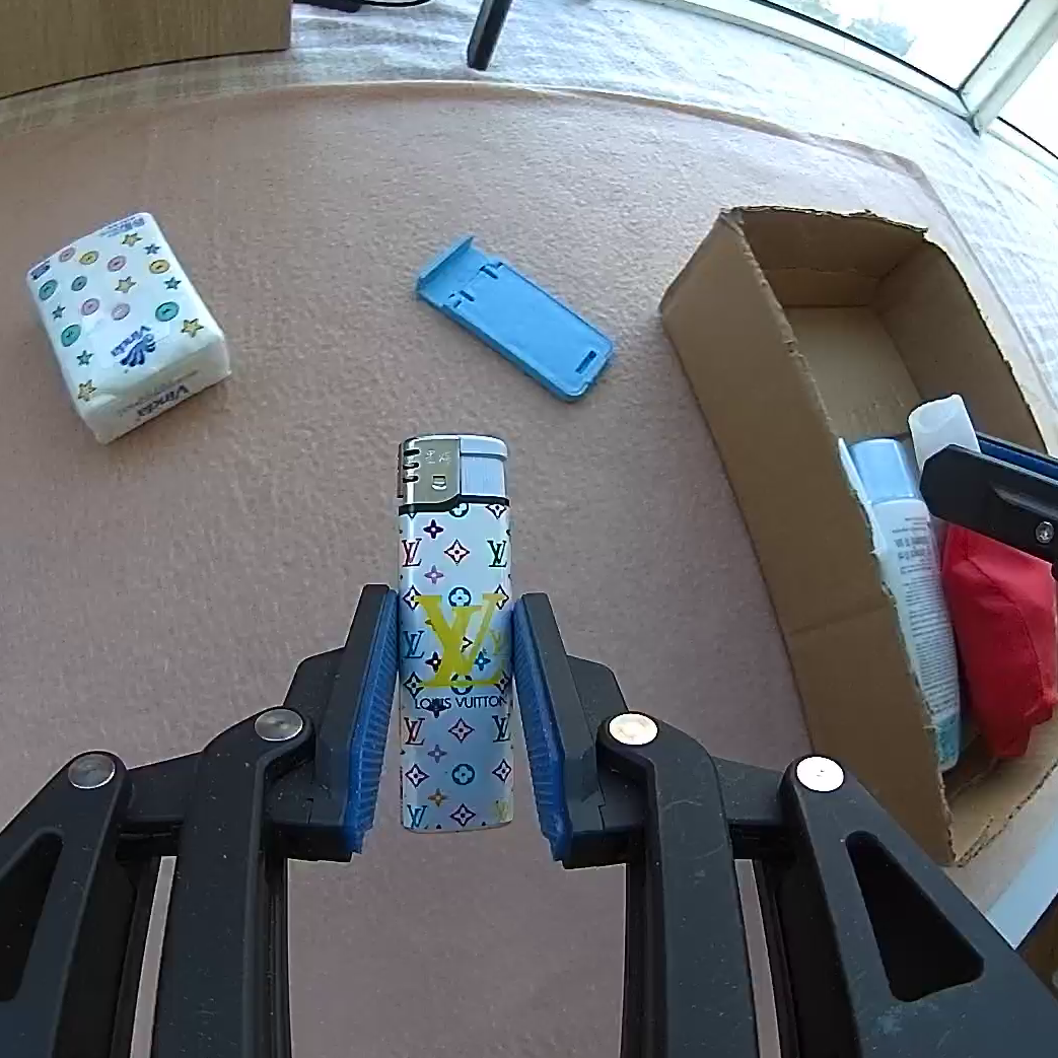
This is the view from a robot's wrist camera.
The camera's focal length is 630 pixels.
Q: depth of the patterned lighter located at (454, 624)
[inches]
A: 4.5 inches
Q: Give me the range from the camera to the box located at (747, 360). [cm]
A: 20.6 centimetres
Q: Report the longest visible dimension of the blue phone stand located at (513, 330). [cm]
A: 7.9 centimetres
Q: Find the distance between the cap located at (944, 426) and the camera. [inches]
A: 5.0 inches
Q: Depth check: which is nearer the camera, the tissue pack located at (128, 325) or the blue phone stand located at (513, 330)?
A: The tissue pack
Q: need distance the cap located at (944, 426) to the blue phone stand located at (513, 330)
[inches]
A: 6.1 inches
